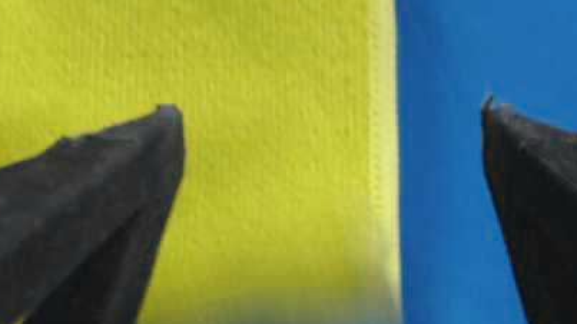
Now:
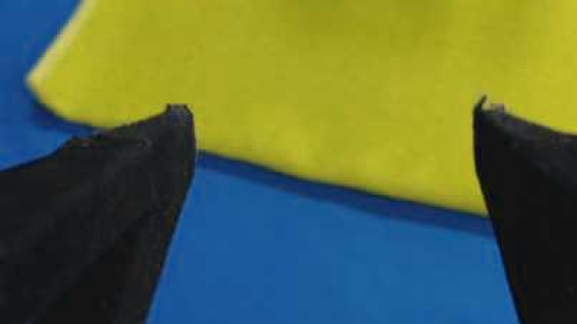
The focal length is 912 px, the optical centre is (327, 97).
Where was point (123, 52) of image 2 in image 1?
out of view
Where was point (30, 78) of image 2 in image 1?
out of view
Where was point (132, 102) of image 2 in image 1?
out of view
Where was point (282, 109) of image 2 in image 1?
out of view
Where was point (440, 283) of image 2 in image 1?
out of view
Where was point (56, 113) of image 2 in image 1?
out of view
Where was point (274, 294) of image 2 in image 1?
out of view
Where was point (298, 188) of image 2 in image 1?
out of view
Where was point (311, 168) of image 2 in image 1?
out of view
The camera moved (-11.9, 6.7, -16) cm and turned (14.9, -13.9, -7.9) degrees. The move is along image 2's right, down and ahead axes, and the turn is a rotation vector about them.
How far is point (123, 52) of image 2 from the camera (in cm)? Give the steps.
In image 1: out of view, so can't triangulate
Estimated depth: about 36.1 cm
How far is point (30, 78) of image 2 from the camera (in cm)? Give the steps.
In image 1: out of view, so can't triangulate
Estimated depth: about 35.1 cm
